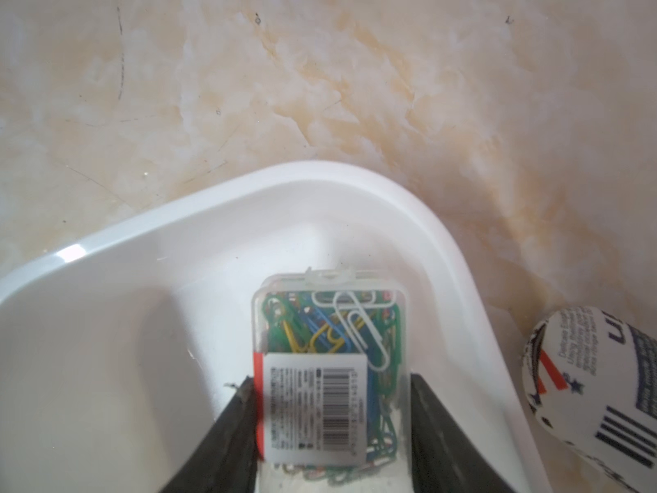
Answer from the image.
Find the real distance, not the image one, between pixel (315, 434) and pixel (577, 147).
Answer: about 19.1 cm
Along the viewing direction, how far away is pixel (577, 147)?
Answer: about 15.3 cm
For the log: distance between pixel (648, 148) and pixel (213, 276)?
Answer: about 25.1 cm
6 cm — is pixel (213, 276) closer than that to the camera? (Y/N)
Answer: N
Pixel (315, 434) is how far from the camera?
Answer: about 8.9 cm
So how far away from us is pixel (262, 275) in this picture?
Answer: about 14.6 cm
